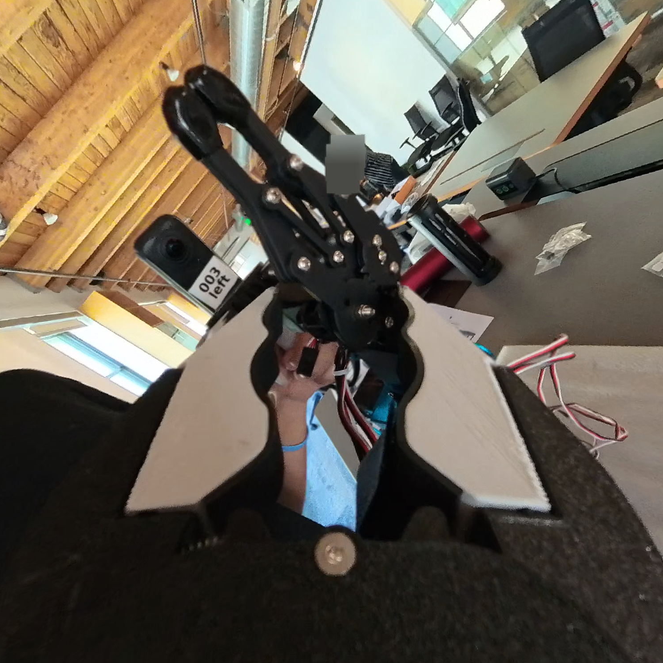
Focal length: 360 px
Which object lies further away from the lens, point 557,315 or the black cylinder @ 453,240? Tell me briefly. As for point 557,315 and the black cylinder @ 453,240, the farther away is the black cylinder @ 453,240.
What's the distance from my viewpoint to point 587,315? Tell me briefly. Seen from the camera, point 587,315 lies at a depth of 40.2 centimetres.
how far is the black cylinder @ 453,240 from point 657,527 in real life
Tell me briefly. The distance of point 657,527 from the black cylinder @ 453,240 is about 44.3 centimetres.
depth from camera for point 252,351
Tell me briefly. From where the picture was taken, point 252,351 is about 9.8 centimetres away.
